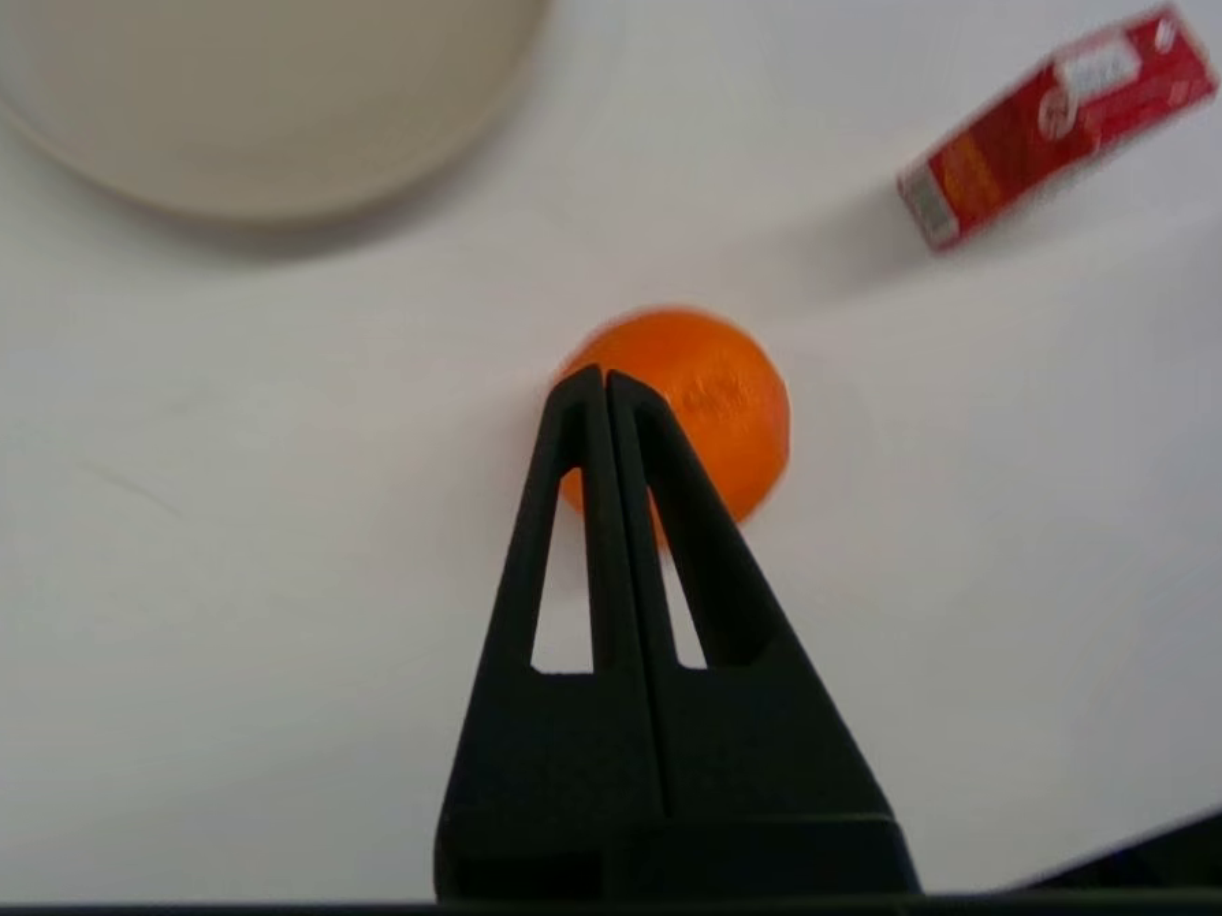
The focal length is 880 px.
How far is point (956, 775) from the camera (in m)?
0.309
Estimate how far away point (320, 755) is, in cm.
28.5
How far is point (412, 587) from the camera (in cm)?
29.5
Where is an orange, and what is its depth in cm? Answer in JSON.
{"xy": [674, 346], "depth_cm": 24.4}
